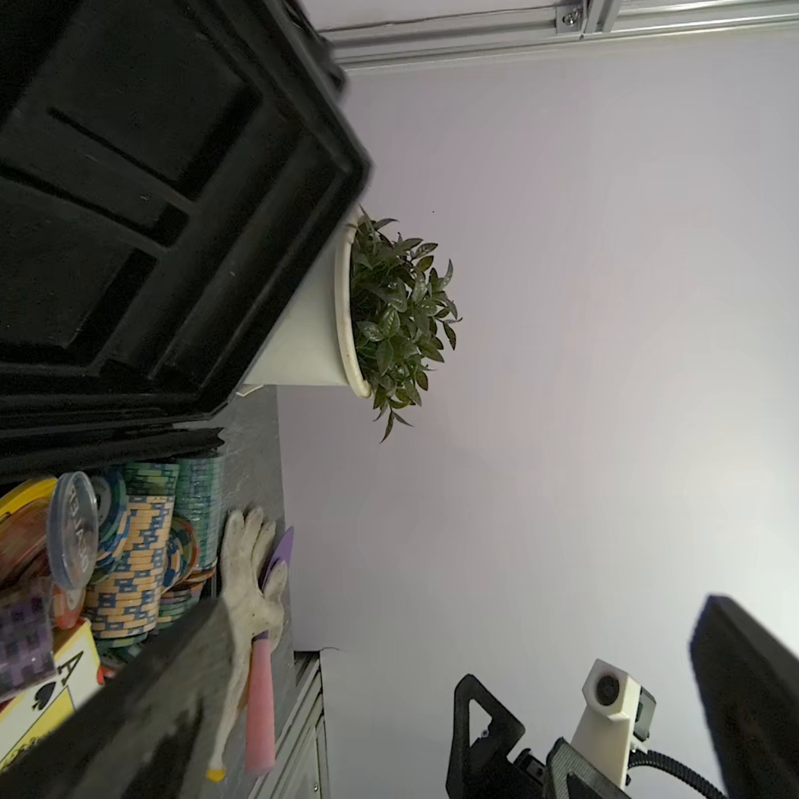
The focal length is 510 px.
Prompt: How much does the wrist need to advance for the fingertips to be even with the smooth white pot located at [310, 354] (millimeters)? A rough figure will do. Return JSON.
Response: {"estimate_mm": 313}

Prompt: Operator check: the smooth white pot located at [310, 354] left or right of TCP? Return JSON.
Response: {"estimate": "left"}

